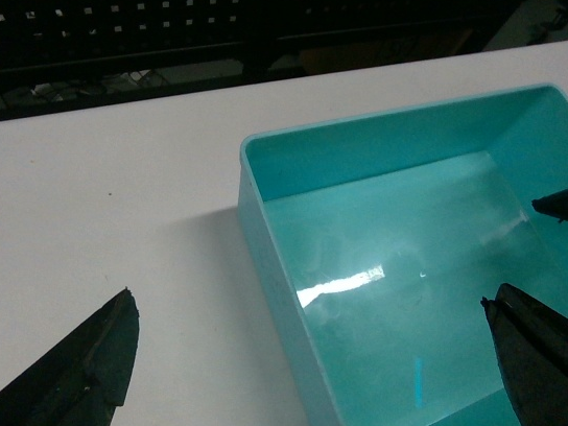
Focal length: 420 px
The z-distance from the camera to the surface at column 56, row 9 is 554 mm.
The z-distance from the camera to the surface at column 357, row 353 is 338 mm.
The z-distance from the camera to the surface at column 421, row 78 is 533 mm.
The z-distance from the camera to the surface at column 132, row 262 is 339 mm.
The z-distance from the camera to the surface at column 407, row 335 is 355 mm.
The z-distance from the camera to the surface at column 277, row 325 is 328 mm.
